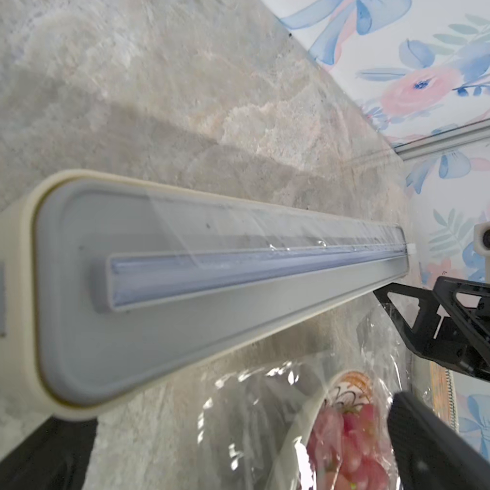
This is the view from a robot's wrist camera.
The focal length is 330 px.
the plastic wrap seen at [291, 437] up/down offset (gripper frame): down by 97 millimetres
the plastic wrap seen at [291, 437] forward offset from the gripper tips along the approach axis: 50 millimetres
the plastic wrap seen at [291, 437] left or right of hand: right
